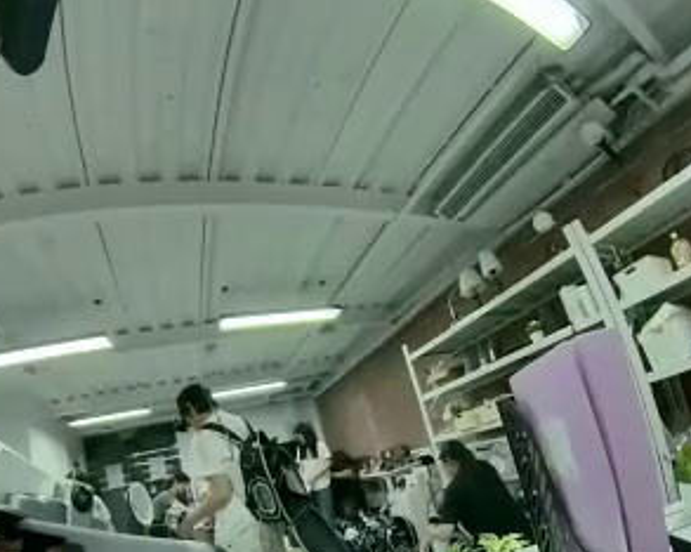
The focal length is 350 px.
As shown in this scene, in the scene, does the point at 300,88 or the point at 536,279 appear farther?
the point at 536,279

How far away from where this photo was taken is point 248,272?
340.9 cm

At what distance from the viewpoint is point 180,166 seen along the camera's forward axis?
2.19m

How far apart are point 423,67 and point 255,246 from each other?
6.120 feet

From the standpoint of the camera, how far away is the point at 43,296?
2.59 metres

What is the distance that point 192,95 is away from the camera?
6.008 feet

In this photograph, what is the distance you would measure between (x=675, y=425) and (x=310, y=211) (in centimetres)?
285.1

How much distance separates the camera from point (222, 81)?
5.982 ft

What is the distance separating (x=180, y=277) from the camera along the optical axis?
3.13 metres

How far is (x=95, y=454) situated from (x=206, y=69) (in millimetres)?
5533

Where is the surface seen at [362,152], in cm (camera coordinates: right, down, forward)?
(11.2, -86.5, 255.6)

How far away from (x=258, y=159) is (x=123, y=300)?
76.30 inches

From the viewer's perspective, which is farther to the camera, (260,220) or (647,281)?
(260,220)

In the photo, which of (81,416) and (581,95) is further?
(81,416)

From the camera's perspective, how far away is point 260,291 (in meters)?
3.77

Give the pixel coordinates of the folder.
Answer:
[593, 451]

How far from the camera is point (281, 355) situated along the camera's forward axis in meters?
5.02

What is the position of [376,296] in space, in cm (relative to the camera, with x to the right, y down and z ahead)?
(38.8, 24.5, 456.2)
